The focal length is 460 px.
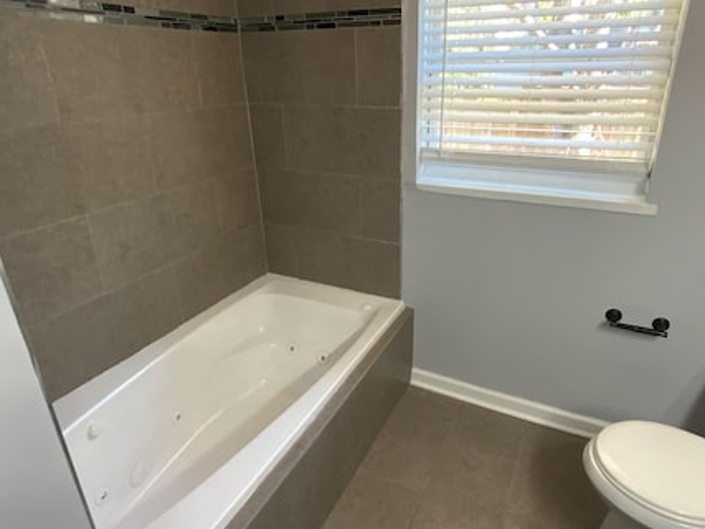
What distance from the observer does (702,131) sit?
132 centimetres

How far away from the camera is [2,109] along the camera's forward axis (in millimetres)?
1273

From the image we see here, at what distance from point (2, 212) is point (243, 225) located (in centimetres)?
98

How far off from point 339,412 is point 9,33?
4.69 feet

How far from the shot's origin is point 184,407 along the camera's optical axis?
1.86 m

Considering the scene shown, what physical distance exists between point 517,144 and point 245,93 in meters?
1.20

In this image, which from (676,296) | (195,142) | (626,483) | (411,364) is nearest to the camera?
(626,483)

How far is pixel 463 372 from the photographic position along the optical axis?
2073 mm

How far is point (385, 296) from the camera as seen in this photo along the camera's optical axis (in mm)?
2108

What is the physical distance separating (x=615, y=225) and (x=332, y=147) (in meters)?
1.13

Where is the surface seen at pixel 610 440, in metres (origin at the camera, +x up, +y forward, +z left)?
(-0.51, 1.32, -0.76)

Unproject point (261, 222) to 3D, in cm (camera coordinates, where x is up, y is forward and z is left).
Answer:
(21, 229, 44)

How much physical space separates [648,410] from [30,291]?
217 cm

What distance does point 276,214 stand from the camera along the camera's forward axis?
2227mm

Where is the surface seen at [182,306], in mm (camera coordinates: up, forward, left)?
(-172, 1960, 704)

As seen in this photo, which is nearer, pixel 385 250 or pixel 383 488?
pixel 383 488

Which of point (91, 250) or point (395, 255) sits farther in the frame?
point (395, 255)

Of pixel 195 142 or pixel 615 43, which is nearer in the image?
pixel 615 43

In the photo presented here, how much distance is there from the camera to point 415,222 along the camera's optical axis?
190cm

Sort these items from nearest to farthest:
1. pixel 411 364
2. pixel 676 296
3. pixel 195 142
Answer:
pixel 676 296 → pixel 195 142 → pixel 411 364

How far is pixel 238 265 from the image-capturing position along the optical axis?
2.21 metres

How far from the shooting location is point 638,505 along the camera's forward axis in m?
1.16

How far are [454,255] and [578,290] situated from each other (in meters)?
0.49
